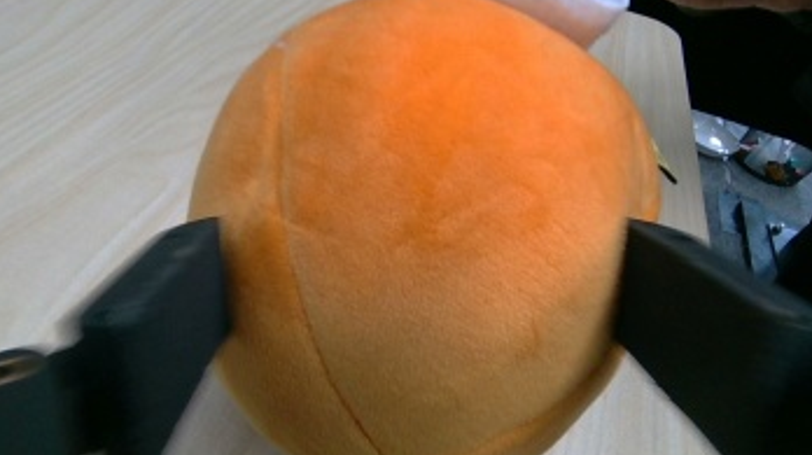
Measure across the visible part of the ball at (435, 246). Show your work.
True span: about 7.8 cm
Edge pixels: (200, 162), (609, 308)
Span in pixels = sqrt((609 - 200)^2 + (308 - 162)^2) = 434 px
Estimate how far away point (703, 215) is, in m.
0.250
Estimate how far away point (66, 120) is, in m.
0.225
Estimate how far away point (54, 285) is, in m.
0.170
